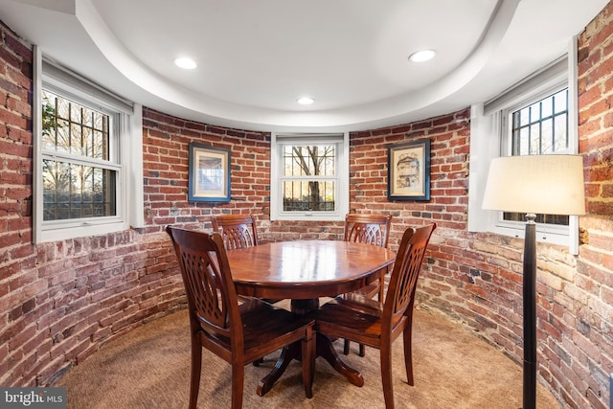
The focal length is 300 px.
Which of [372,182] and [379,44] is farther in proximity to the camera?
[372,182]

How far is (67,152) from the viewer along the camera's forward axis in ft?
7.05

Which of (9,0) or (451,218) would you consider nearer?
(9,0)

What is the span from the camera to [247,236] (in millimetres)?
2811

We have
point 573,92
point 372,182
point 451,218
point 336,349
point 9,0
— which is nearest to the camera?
point 9,0

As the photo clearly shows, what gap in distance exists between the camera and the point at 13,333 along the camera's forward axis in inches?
61.7

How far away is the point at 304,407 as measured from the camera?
1.64m

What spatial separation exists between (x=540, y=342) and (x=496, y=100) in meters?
1.82

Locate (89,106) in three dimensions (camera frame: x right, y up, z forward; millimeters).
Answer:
(-1725, 777, 2346)

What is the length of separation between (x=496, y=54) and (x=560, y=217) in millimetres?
1140

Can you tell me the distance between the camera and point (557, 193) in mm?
1303

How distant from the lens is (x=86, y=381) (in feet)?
6.11

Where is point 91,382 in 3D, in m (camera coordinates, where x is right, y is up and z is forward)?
(-1.35, -1.12, 1.85)

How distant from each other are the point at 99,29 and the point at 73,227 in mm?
1328

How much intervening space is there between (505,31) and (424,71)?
31.9 inches

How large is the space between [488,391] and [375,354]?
71 centimetres

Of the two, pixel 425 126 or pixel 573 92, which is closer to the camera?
pixel 573 92

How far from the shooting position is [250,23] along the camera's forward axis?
1.73 metres

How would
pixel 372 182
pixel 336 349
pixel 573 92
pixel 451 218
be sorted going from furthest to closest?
pixel 372 182 > pixel 451 218 > pixel 336 349 > pixel 573 92

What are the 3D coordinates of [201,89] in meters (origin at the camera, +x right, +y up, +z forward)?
(-0.98, 1.07, 2.75)

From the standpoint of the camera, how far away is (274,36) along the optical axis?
1.87m

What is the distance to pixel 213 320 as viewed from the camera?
146 cm

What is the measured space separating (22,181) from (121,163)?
40.4 inches
